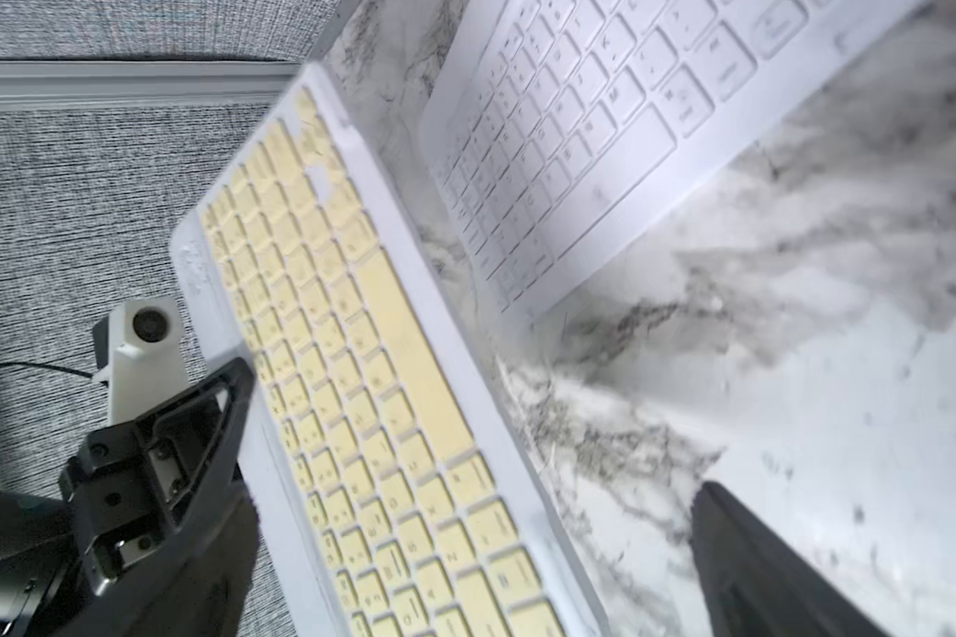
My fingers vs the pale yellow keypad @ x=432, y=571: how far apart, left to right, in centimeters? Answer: left by 1.7
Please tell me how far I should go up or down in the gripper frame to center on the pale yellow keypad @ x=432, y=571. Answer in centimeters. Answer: down by 8.2
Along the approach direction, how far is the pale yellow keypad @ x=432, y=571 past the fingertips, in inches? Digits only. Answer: 1.6
